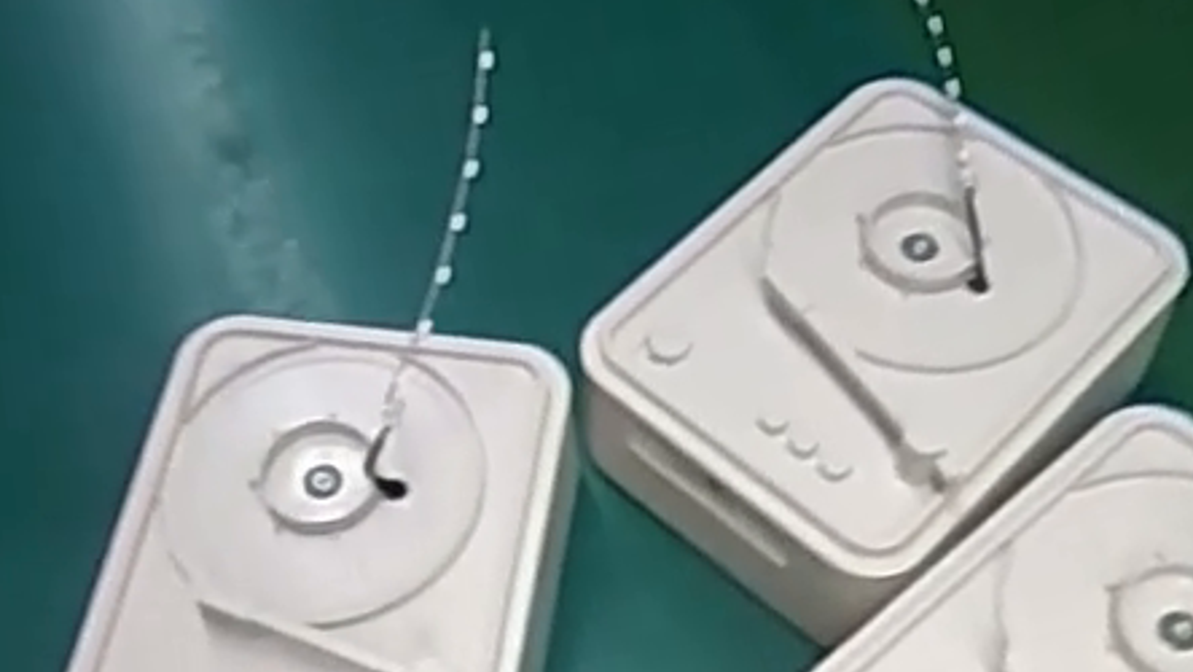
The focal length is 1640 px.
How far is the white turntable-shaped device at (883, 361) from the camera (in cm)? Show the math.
Edges: (668, 526), (1075, 173)
True size ~ 13.2 cm
Size in pixels = sqrt((1075 - 668)**2 + (526 - 173)**2) = 539 px
Depth = focal length * true size / size in pixels = 1640 * 13.2 / 539 = 40.2 cm
